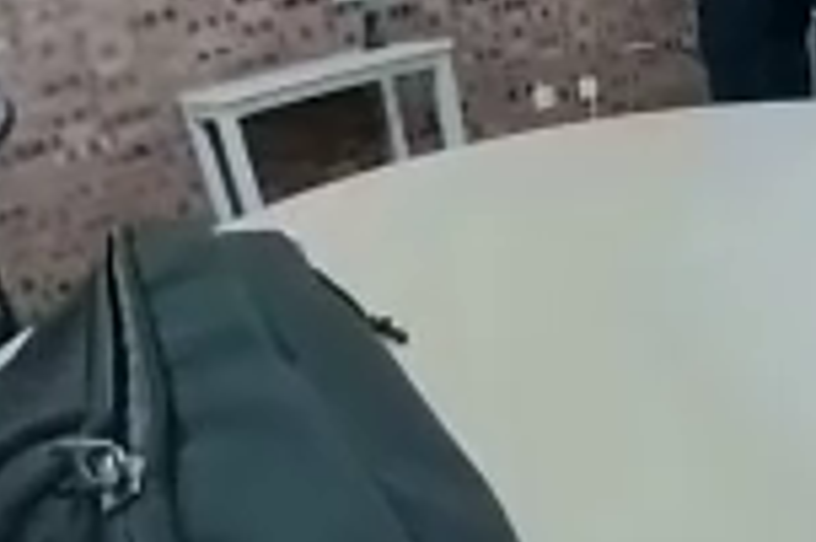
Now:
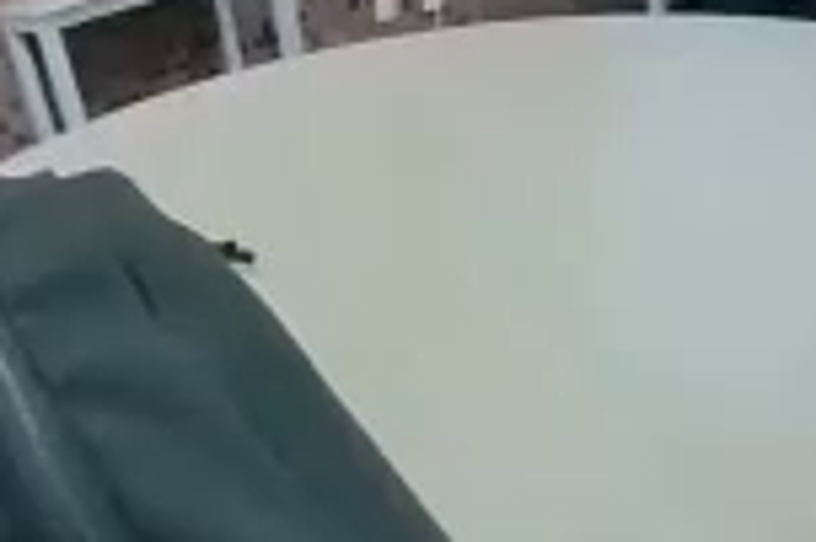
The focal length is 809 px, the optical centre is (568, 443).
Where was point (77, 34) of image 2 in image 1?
[254, 123]
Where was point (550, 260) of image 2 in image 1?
[684, 338]
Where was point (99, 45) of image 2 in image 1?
[275, 134]
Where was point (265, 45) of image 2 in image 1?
[430, 135]
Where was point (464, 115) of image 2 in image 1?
[610, 200]
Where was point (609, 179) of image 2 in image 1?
[745, 261]
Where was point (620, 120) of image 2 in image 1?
[759, 204]
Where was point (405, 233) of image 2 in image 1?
[549, 312]
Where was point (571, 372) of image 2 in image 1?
[697, 444]
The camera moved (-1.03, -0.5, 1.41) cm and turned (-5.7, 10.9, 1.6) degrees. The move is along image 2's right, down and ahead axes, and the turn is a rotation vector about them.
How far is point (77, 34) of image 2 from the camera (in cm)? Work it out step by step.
Match in image 1: (254, 123)
Lens distortion: too large to triangulate
Depth ≈ 231.7 cm
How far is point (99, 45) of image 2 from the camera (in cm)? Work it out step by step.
Match in image 1: (275, 134)
Lens distortion: too large to triangulate
Depth ≈ 238.7 cm
